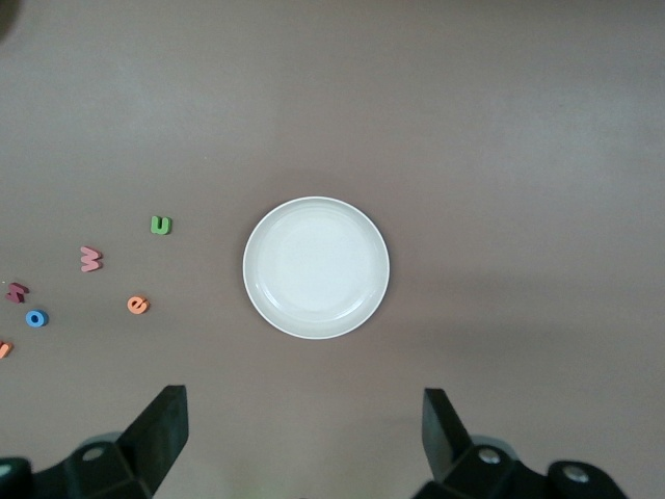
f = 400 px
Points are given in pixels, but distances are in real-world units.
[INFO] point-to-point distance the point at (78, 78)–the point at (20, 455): 574 millimeters.
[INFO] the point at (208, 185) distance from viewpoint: 549 millimeters.
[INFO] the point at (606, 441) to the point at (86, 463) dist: 748 millimeters.
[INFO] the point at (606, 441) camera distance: 618 millimeters.
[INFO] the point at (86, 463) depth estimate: 101 millimeters.
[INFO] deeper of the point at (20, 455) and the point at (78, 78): The point at (20, 455).
